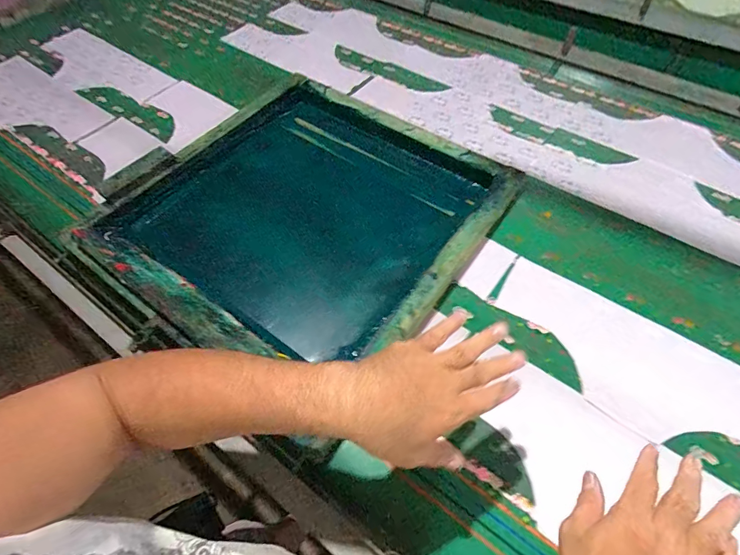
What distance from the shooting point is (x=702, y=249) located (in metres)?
0.734

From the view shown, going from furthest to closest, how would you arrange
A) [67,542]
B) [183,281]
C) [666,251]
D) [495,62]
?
[495,62] → [666,251] → [183,281] → [67,542]

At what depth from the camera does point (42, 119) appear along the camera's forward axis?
93.3 centimetres

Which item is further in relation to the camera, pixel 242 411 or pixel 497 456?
pixel 497 456

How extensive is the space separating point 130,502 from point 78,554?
181mm

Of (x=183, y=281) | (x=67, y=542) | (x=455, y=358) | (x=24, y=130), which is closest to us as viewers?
(x=67, y=542)

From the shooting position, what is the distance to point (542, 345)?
2.087 feet

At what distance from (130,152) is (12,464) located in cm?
94.5

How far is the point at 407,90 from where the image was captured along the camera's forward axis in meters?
1.045

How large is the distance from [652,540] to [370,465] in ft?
1.063

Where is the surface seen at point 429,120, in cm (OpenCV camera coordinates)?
(14.3, -38.0, 94.6)

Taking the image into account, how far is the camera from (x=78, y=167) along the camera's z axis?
0.849 m

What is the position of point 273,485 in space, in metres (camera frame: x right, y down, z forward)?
(-0.133, 0.289, 0.541)

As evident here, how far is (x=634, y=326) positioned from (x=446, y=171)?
17.74 inches

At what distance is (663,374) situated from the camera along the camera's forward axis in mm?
598

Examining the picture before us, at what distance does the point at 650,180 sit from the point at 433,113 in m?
0.502

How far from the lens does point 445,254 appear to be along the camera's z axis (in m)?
0.680

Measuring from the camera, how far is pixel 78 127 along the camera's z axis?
3.036 ft

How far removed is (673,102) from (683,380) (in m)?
0.765

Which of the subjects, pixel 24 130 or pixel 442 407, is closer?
pixel 442 407

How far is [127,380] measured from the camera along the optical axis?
34.3 centimetres

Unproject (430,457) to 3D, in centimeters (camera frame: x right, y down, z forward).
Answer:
(5.6, 16.7, 36.2)

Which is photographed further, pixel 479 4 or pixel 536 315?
pixel 479 4
